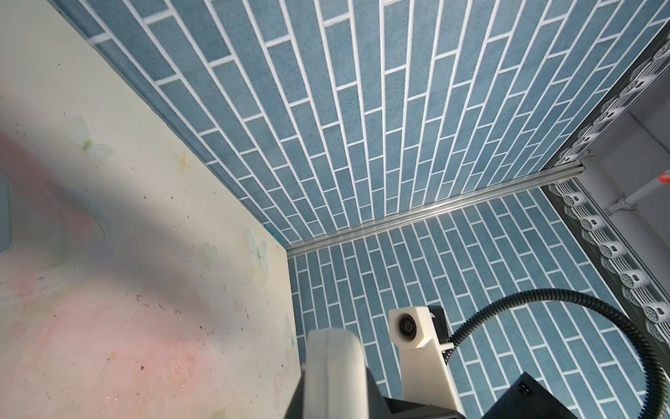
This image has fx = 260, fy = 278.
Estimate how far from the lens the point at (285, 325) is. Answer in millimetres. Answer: approximately 621 millimetres
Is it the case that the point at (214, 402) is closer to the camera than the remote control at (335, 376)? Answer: nope
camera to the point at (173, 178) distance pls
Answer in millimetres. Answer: approximately 364 millimetres
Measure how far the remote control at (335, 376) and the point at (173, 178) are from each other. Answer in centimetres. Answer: approximately 38.4 centimetres
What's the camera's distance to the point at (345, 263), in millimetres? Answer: approximately 819 millimetres
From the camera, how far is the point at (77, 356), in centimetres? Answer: approximately 18.8 centimetres
